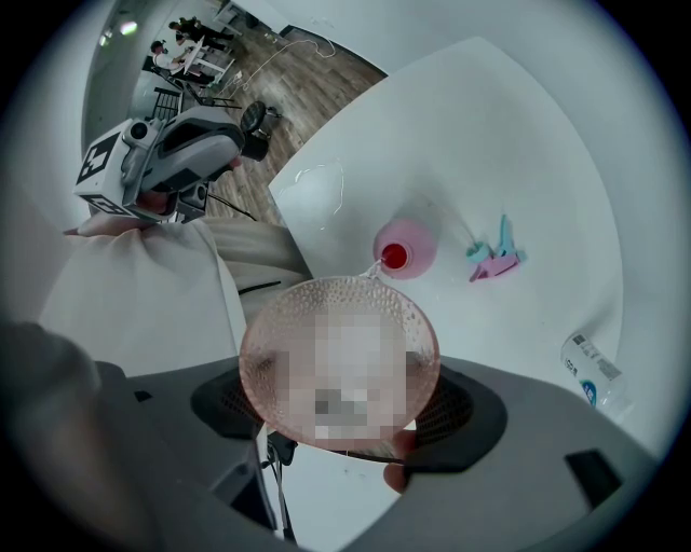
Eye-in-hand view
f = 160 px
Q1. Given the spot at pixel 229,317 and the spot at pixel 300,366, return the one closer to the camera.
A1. The spot at pixel 300,366.

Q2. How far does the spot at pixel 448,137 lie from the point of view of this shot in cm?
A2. 18.0 centimeters.

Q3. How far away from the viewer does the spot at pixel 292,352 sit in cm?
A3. 7.7 centimeters.

